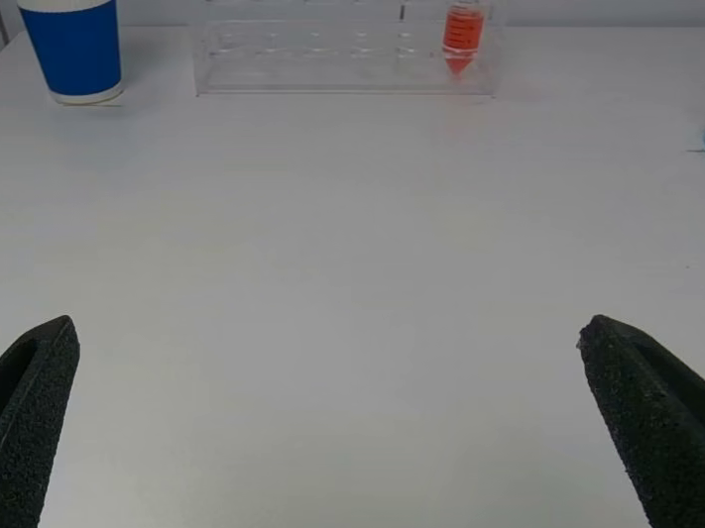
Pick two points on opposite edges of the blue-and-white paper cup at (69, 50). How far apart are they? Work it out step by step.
Actual size ≈ 6.1 cm
Opposite edges: (37, 53), (118, 47)
Size in the image = √((118 - 37)² + (53 - 47)²) = 81 px
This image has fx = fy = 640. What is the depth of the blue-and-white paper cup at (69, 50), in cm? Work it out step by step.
Depth = focal length · actual size / size in the image = 640 · 6.1 / 81 = 48.2 cm
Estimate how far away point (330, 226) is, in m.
0.380
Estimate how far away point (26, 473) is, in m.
0.096
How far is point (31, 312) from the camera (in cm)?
32.5
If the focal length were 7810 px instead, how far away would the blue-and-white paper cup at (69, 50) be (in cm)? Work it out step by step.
Depth = focal length · actual size / size in the image = 7810 · 6.1 / 81 = 588.2 cm
